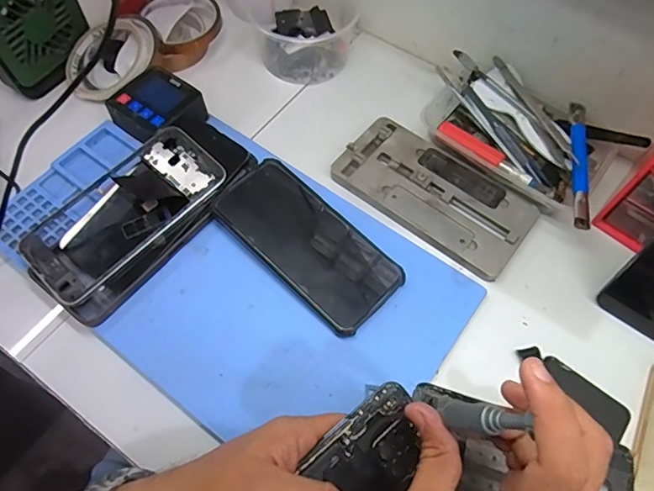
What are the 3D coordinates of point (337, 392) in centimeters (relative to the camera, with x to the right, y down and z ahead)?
(0.8, 11.0, 36.7)

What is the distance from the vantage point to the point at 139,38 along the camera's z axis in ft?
1.633

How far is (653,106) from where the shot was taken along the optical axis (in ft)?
1.458

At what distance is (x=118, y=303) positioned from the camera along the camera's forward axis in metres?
0.391

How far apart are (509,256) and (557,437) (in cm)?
23.2

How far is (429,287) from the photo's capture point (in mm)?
411

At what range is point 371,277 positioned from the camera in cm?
40.0

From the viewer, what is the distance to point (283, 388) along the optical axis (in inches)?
14.41

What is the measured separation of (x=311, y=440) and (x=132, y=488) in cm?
10.7

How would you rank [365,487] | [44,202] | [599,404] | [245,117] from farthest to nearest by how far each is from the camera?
[245,117] → [44,202] → [599,404] → [365,487]

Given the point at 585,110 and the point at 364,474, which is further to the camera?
the point at 585,110

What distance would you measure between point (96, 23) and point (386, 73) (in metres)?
0.317

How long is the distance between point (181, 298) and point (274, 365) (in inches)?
3.72

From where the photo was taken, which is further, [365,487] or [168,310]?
[168,310]

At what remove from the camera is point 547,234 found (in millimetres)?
447

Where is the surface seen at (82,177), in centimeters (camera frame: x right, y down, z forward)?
(-22.6, -6.3, 45.3)

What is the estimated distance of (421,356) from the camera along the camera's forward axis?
38.5 cm

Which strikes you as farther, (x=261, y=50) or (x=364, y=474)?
(x=261, y=50)

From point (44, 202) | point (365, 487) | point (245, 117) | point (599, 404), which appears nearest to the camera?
point (365, 487)

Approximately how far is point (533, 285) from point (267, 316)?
22.9cm

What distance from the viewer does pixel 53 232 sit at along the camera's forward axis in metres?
0.417

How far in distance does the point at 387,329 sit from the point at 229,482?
6.89 inches

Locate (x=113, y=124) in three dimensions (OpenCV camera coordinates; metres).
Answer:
(-0.207, -0.118, 0.476)
